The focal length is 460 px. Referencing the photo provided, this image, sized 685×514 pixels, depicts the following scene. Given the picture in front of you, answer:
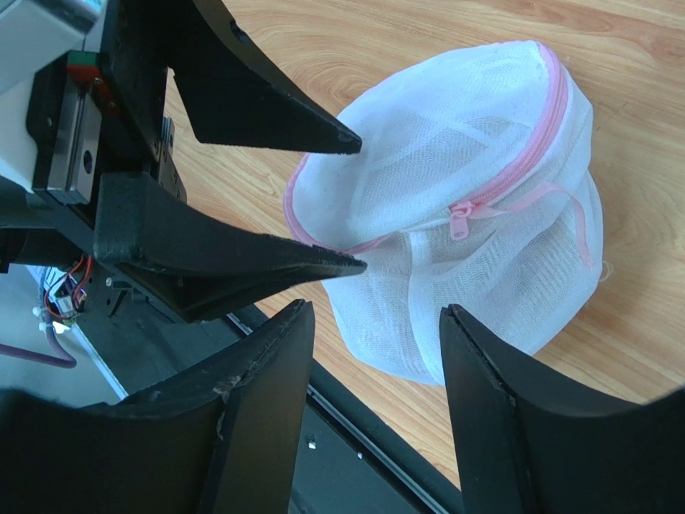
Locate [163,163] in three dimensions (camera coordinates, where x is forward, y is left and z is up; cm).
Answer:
(17.2, 6.4, 3.4)

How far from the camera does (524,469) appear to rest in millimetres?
60

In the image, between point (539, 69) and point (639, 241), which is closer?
point (539, 69)

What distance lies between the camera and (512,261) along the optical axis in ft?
0.65

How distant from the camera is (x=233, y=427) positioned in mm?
74

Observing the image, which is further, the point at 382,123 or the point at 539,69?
the point at 382,123

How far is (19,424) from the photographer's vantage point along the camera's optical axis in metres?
0.04

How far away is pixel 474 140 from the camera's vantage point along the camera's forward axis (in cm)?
19.1

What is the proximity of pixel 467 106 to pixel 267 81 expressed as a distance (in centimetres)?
8.7

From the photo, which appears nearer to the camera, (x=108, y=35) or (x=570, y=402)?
(x=570, y=402)

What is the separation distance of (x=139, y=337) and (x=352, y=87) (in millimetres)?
290

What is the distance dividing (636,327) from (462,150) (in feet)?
0.42

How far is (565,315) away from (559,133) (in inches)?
3.19

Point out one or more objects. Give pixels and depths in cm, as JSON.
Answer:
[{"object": "bag", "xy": [472, 203], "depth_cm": 18.5}]

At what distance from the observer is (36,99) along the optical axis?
4.48 inches

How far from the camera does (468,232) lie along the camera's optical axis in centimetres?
19.1

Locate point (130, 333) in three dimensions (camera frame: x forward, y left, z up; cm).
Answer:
(43.8, 19.5, -7.0)

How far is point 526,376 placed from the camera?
0.08 metres
